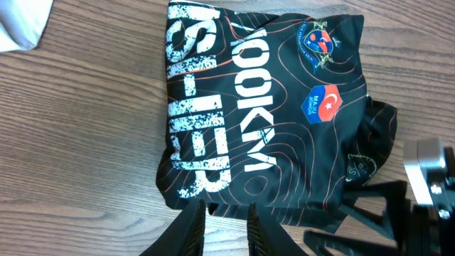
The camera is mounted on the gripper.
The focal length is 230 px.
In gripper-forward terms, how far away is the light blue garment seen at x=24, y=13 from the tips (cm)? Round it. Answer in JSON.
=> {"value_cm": 14}
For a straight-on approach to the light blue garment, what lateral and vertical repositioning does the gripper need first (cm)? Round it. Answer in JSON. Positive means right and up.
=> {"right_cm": -17, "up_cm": 7}
